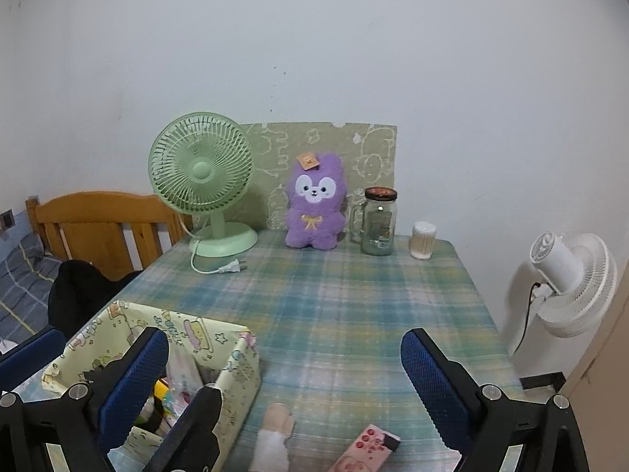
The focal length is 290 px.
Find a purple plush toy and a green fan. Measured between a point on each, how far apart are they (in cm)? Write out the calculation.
Purple plush toy: pixel (315, 192), depth ~ 62.4 cm
Green fan: pixel (201, 156), depth ~ 51.7 cm
Difference in the image plane ~ 23.4 cm
Depth difference = 62.4 - 51.7 = 10.7 cm
Total distance = sqrt(difference in the image plane**2 + depth difference**2) = sqrt(23.4**2 + 10.7**2) = 25.7 cm
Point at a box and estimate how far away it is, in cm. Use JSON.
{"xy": [220, 346], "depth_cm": 30.3}
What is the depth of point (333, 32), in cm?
52.1
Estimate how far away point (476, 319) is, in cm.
39.7
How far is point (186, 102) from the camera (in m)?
0.666
